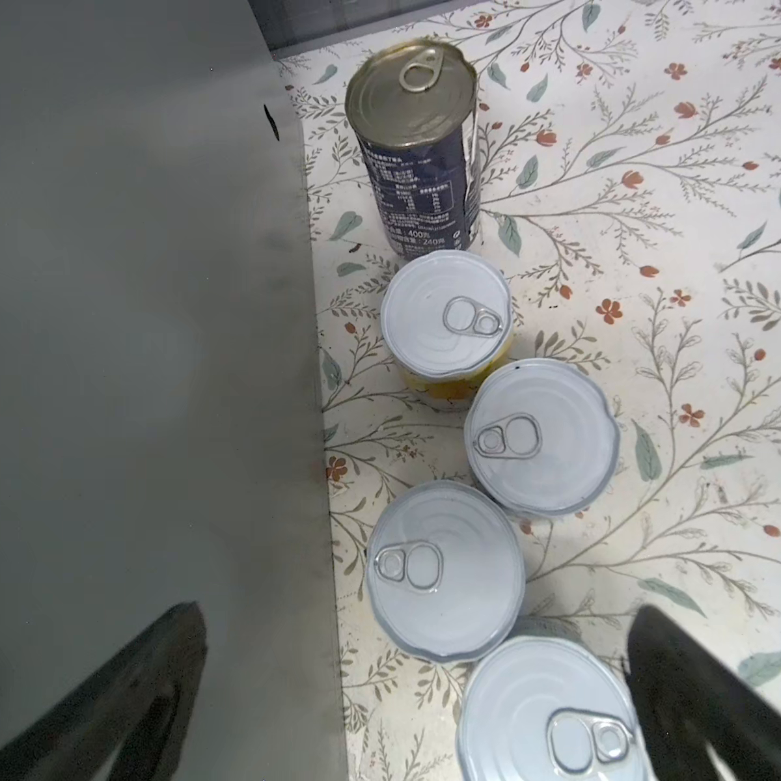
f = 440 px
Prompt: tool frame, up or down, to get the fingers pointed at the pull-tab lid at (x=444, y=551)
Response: Down

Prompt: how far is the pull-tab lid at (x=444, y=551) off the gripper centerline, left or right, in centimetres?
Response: 1.6 centimetres to the right

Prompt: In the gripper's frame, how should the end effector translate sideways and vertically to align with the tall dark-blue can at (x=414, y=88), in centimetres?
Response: 0.3 centimetres to the right and 11.4 centimetres up

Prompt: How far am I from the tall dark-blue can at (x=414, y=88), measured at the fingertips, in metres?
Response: Approximately 0.252 metres

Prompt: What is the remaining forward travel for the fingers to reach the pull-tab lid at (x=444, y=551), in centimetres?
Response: Approximately 9.0 centimetres

